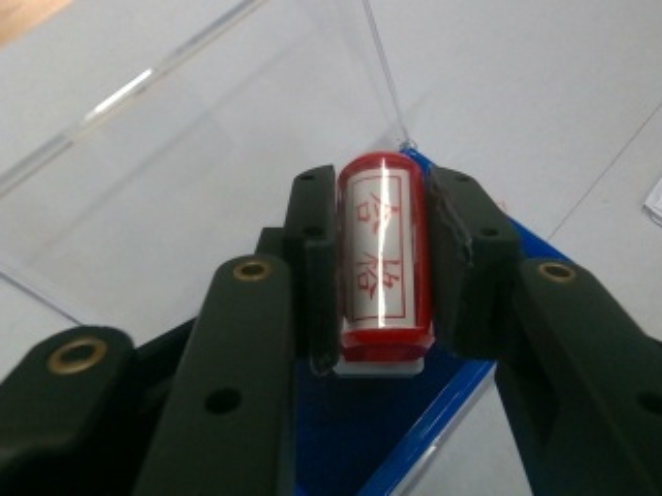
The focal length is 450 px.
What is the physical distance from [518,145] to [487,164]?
0.72 inches

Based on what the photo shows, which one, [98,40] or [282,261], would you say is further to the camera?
[98,40]

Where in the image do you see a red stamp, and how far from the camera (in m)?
(381,265), 0.100 m

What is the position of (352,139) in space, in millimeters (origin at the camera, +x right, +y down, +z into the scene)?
(11, -52, 216)

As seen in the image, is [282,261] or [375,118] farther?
[375,118]

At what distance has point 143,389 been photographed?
0.07 m

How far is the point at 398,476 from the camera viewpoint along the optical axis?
0.14 m

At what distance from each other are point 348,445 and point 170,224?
0.407 feet

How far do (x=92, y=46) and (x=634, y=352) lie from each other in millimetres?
297

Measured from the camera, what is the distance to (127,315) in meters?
0.19

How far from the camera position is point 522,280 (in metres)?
0.08

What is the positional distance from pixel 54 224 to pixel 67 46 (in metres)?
0.12

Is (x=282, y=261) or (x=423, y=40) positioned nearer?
(x=282, y=261)

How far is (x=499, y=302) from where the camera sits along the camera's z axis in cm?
8.4

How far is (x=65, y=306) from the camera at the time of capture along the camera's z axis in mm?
195

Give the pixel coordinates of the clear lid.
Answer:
(170, 156)

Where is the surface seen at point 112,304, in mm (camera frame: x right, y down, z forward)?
(-93, 24, 193)

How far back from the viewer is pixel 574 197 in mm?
192

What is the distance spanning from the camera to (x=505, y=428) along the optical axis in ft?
0.52
